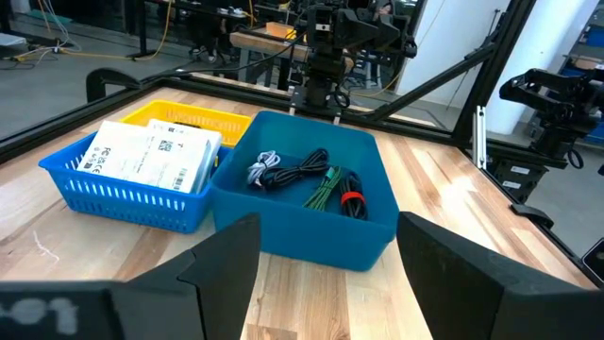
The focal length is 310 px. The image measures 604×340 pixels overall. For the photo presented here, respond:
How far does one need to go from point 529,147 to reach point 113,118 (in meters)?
0.979

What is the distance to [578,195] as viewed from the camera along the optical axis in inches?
121.25

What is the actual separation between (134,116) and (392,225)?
356 millimetres

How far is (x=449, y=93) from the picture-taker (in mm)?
4732

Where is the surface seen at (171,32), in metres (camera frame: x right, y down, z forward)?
(-1.951, -2.049, 4.435)

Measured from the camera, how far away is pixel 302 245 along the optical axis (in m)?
0.298

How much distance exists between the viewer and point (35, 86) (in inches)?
110.26

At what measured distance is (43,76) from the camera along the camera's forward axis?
10.113 ft

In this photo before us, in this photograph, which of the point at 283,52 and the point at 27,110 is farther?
the point at 27,110

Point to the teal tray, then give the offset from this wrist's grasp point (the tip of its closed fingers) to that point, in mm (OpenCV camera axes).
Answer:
(302, 232), offset (-12, 37, 179)

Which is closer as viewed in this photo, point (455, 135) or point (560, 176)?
point (455, 135)

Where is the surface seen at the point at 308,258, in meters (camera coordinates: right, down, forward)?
(0.003, 0.086, 0.309)

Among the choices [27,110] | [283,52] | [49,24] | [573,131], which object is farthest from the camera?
[49,24]

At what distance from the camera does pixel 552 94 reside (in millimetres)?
785

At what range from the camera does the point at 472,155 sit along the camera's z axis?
73.2 centimetres

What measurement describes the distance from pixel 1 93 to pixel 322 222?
3.495 m

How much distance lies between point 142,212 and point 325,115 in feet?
1.707

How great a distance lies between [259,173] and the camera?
397 mm
